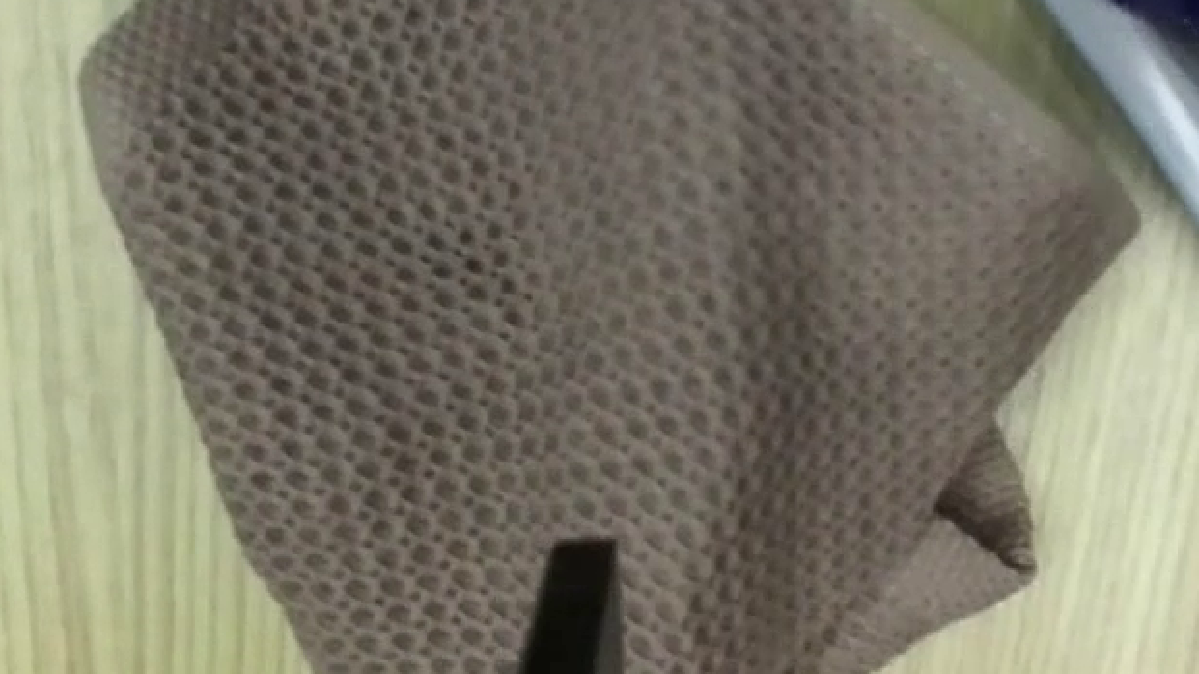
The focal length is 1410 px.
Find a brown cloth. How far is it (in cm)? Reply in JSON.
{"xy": [620, 246], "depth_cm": 23.1}
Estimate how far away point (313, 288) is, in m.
0.244
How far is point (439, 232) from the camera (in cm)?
24.8
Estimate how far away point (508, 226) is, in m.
0.245
